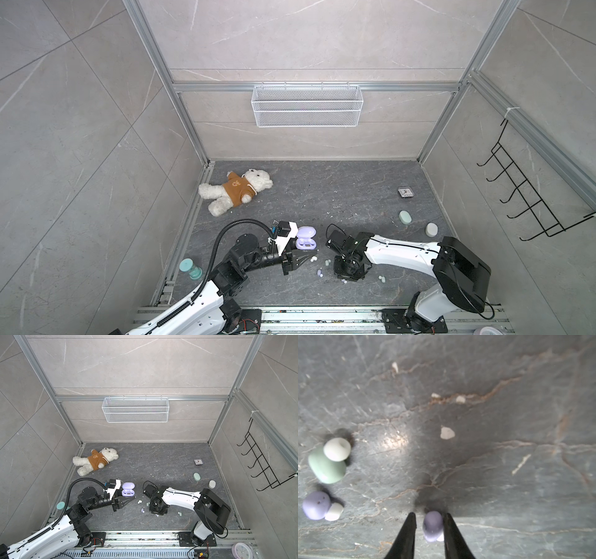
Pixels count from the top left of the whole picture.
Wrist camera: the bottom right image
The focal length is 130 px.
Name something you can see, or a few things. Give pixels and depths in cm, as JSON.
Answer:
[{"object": "lilac earbud", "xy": [433, 526], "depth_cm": 9.0}]

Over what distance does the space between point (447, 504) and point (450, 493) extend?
1.1cm

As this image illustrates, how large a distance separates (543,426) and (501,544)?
104 mm

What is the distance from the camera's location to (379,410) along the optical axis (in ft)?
0.198

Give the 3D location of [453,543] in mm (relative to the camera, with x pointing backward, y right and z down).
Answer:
(-65, 3, 46)

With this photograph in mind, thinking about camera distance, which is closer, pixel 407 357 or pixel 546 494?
pixel 407 357

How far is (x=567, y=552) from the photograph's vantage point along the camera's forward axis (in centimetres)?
12.1

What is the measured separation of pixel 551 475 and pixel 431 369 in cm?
8.6

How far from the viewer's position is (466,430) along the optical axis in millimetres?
67

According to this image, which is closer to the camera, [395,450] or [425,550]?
[395,450]

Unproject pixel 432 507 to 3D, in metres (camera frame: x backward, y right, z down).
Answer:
(-0.096, -0.012, 0.044)

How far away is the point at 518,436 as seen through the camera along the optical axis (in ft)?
0.227

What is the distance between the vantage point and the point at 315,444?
69 mm

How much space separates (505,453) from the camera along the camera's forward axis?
2.90 inches

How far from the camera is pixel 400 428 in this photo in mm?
65

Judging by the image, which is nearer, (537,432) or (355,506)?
(537,432)

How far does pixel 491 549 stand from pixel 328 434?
0.158 m

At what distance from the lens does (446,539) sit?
7.9 cm
